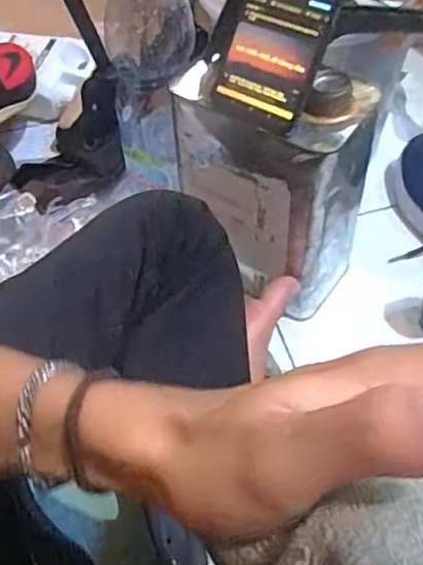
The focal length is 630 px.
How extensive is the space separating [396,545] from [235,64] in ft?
1.390

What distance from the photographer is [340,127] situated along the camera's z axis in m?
0.514

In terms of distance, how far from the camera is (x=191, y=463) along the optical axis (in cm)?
20.2

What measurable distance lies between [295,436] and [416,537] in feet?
0.117

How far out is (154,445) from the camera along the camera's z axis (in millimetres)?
219

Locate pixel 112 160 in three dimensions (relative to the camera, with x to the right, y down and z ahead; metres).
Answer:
(-0.120, -0.149, 0.748)

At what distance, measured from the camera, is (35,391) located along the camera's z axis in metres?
0.243

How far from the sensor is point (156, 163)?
670 mm

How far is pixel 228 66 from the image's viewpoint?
511 mm

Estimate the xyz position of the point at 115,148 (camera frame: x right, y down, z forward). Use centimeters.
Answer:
(-11.6, -16.3, 74.4)

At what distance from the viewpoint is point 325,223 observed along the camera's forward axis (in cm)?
57.2

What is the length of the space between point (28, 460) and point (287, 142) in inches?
13.42

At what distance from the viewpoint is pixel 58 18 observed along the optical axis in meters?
0.927

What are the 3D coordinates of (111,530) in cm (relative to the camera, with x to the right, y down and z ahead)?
(-6.3, 15.2, 40.1)

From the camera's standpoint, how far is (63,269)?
49.8cm
